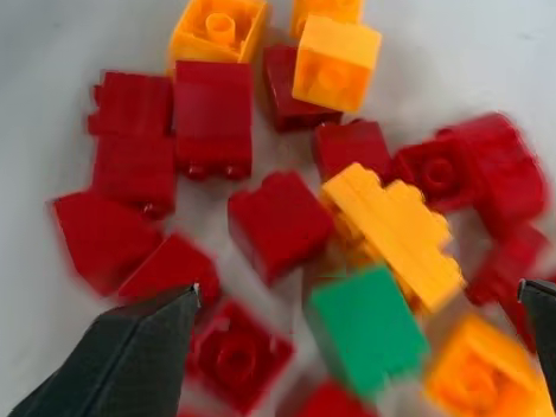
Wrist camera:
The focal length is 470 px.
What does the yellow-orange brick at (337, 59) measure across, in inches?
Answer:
Best guess: 1.1 inches.
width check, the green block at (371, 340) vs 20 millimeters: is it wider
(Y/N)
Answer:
Y
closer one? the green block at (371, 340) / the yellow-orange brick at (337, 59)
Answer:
Going with the green block.
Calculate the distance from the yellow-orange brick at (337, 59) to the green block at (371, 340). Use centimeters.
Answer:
About 10.3 centimeters.
